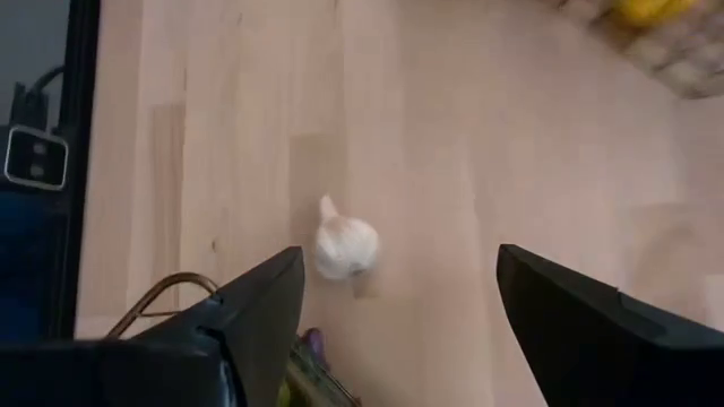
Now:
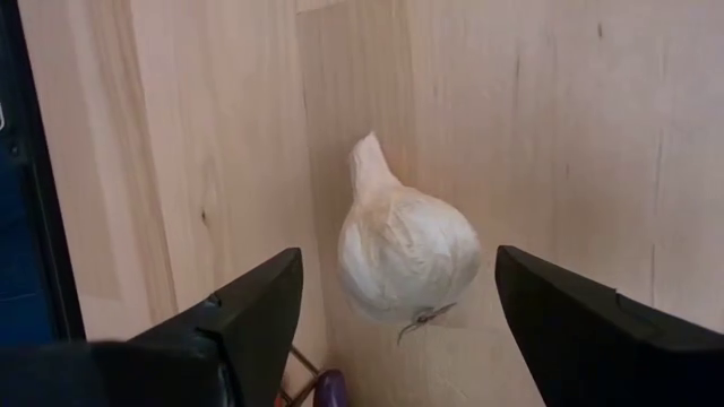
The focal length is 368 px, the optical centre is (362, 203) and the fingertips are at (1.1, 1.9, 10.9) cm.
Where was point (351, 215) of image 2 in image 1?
[322, 225]
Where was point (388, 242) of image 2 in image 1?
[342, 231]
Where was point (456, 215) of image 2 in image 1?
[370, 226]
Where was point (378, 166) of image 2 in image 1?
[331, 209]
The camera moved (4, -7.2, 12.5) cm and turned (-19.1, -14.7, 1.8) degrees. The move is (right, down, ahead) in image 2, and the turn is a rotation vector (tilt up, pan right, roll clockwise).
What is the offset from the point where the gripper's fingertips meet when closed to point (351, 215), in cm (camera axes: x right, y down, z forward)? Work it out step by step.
Match in image 1: (322, 225)
Lens distortion: small
With the camera's turn undone = (322, 225) rotated by (19.1, 14.7, -1.8) degrees = (417, 99)
Shift in y = 99 − 215 = -116 px
Pixels from centre = 99 − 203 = -104 px
Depth = (focal length × move down − pixels from centre × move ahead) ÷ shift = (368 × (-7.2) − (-104) × 12.5) ÷ (-116) = (-2649.6 − (-1300)) ÷ (-116) = -1349.6 ÷ (-116) = 11.6 cm
Right of the camera = (x − centre x) × depth ÷ focal length = (351 − 362) × 11.6 ÷ 368 = -0.3 cm
Down from the camera = (y − centre y) × depth ÷ focal length = (215 − 203) × 11.6 ÷ 368 = 0.4 cm
Offset = (right, down, depth) − fingertips = (-0.3, 0.4, 11.6) − (1.1, 1.9, 10.9) = (-1.4, -1.5, 0.7) cm
Between the fingers? maybe
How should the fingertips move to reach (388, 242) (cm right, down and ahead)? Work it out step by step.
Match in image 1: (342, 231)
Lens distortion: small
With the camera's turn undone = (342, 231) rotated by (19.1, 14.7, -1.8) degrees = (438, 104)
Shift in y = 104 − 242 = -138 px
Pixels from centre = 104 − 203 = -99 px
Depth = (focal length × move down − pixels from centre × move ahead) ÷ shift = (368 × (-7.2) − (-99) × 12.5) ÷ (-138) = (-2649.6 − (-1237.5)) ÷ (-138) = -1412.1 ÷ (-138) = 10.2 cm
Right of the camera = (x − centre x) × depth ÷ focal length = (388 − 362) × 10.2 ÷ 368 = 0.7 cm
Down from the camera = (y − centre y) × depth ÷ focal length = (242 − 203) × 10.2 ÷ 368 = 1.1 cm
Offset = (right, down, depth) − fingertips = (0.7, 1.1, 10.2) − (1.1, 1.9, 10.9) = (-0.4, -0.8, -0.7) cm
Between the fingers? yes
